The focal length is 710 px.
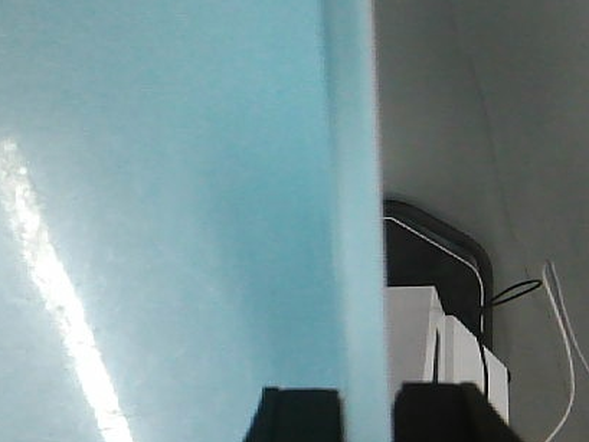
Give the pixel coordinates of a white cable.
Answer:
[572, 377]

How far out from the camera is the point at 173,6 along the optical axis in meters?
0.16

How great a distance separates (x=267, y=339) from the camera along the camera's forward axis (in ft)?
0.57

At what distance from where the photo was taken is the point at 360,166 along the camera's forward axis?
0.336ft

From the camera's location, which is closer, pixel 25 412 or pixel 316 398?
pixel 316 398

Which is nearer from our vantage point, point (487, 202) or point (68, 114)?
point (68, 114)

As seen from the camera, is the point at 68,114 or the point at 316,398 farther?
the point at 68,114

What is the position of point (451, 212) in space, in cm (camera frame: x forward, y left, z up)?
(100.6, -22.7, 1.3)

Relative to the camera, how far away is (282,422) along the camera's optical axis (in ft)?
0.33

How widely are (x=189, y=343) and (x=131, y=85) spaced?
0.06m

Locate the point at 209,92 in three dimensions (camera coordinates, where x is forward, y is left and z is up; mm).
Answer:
(162, 19, 29)

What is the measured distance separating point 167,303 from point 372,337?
8.5 centimetres

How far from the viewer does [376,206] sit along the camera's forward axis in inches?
4.07

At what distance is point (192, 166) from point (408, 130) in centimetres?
90.4

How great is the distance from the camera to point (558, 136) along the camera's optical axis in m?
0.97

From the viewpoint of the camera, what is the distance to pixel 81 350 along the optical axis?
18.1 centimetres

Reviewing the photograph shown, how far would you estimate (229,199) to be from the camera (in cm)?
16.7

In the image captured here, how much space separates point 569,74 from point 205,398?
35.92 inches
